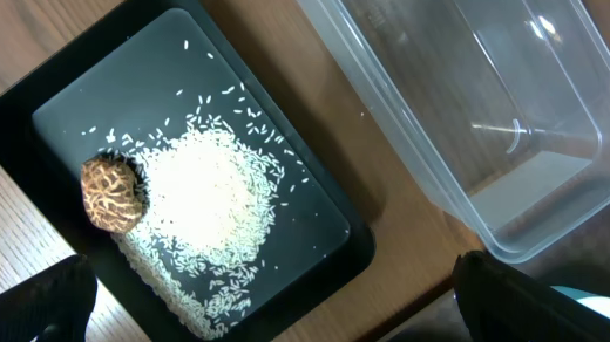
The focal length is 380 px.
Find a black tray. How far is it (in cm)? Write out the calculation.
Location: (40, 118)
Endpoints: (69, 44), (285, 326)
Apparent size = sqrt((285 - 69)^2 + (326 - 44)^2) = 355 px
Actual size: about 28.4 cm
Depth = focal length * actual size / apparent size = 380 * 28.4 / 355 = 30.4 cm
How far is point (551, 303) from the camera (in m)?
0.067
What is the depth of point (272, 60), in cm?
32.3
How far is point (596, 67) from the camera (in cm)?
24.8
